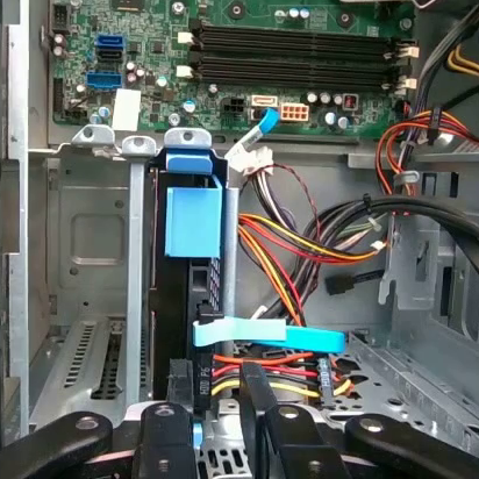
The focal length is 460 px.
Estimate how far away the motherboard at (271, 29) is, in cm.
31.0
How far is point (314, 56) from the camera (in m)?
0.308
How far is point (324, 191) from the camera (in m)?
0.335
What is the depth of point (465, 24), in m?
0.305
